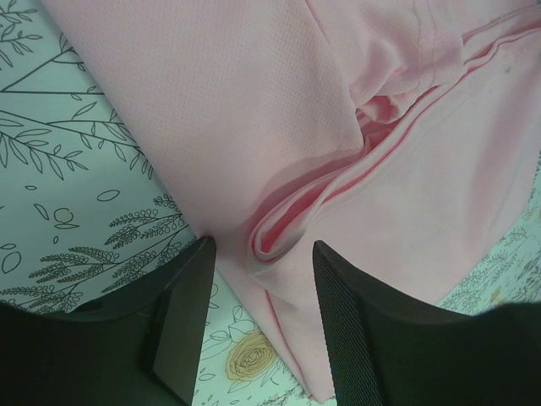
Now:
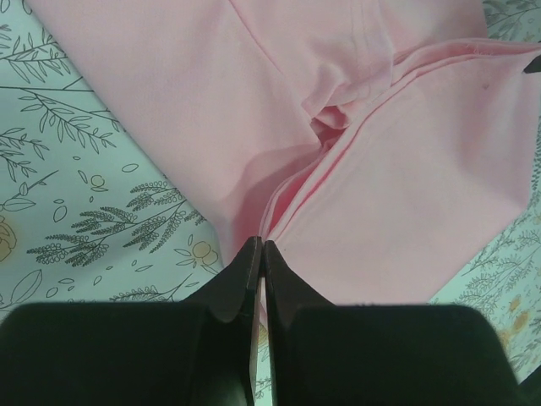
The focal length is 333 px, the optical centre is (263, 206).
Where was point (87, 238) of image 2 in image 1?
[52, 287]
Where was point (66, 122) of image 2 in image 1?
[11, 138]
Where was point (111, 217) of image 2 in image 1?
[84, 259]
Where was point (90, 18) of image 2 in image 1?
out of view
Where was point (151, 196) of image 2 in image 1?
[137, 229]
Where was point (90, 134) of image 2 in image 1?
[50, 154]
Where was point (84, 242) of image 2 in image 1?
[49, 293]
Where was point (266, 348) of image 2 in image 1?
on the gripper
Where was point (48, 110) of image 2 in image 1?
out of view
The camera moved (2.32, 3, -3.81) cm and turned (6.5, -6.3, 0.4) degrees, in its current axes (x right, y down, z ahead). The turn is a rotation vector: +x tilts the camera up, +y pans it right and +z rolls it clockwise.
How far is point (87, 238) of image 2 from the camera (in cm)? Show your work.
Match in image 1: (52, 287)
Lens distortion: small
Without the rotation = (52, 287) rotated by (-6.5, 6.3, -0.4) degrees = (95, 323)
Parallax in y = 323 - 238 = 85 px
Pixels from centre = 323 - 206 = 117 px
Depth = (focal length * move down - pixels from centre * move ahead) / parallax = (333 * 3 - 117 * (-3.81)) / 85 = (999 - (-445.77)) / 85 = 1444.77 / 85 = 17.0 cm
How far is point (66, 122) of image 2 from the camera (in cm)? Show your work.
Match in image 1: (11, 138)
Lens distortion: small
Without the rotation = (11, 138) rotated by (-6.5, 6.3, -0.4) degrees = (67, 182)
Parallax in y = 182 - 122 = 60 px
Pixels from centre = 182 - 206 = -24 px
Depth = (focal length * move down - pixels from centre * move ahead) / parallax = (333 * 3 - (-24) * (-3.81)) / 60 = (999 - 91.44) / 60 = 907.56 / 60 = 15.1 cm
